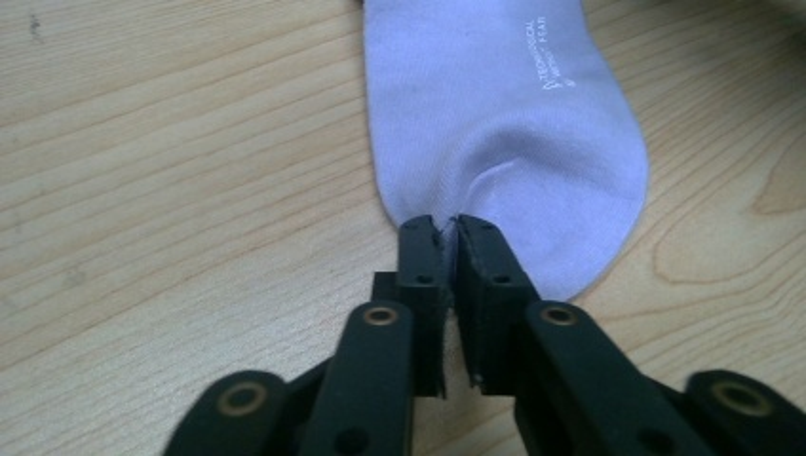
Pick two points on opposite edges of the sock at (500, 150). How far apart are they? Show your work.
Actual size ≈ 7.6 cm
Opposite edges: (373, 150), (643, 150)
Size in the image = 643 - 373 = 270 px
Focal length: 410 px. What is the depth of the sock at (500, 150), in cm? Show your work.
Distance = focal length * actual size / size in the image = 410 * 7.6 / 270 = 11.5 cm
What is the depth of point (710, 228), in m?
0.123
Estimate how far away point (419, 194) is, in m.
0.105
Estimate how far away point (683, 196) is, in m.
0.127
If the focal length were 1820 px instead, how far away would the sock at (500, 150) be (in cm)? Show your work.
Distance = focal length * actual size / size in the image = 1820 * 7.6 / 270 = 51.2 cm
